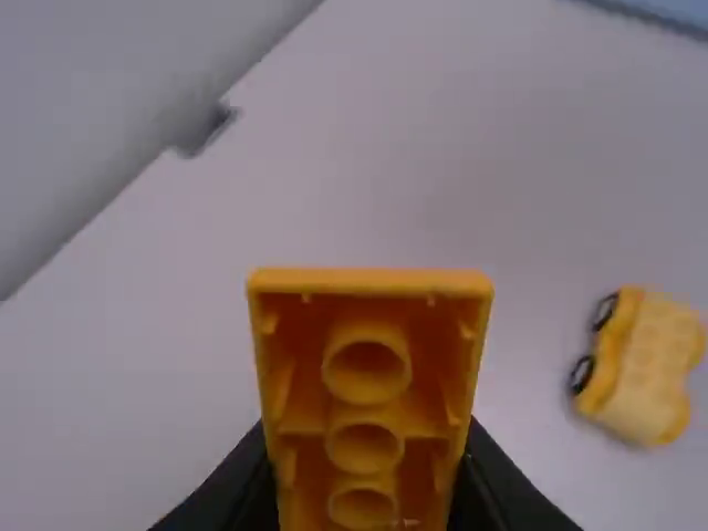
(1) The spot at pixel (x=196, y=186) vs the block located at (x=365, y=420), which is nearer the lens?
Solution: block located at (x=365, y=420)
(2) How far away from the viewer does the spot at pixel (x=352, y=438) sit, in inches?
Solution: 3
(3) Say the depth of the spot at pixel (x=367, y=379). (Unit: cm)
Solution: 6
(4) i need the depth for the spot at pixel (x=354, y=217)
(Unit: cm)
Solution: 35
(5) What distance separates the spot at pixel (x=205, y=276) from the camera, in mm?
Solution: 329
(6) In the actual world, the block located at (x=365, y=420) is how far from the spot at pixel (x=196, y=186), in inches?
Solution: 14
